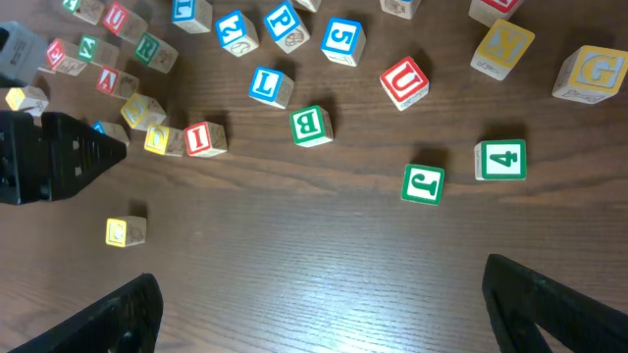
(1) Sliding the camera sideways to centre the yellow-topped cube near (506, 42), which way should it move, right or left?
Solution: right
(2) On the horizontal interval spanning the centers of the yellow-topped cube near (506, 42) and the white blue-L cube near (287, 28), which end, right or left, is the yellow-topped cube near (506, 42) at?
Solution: right
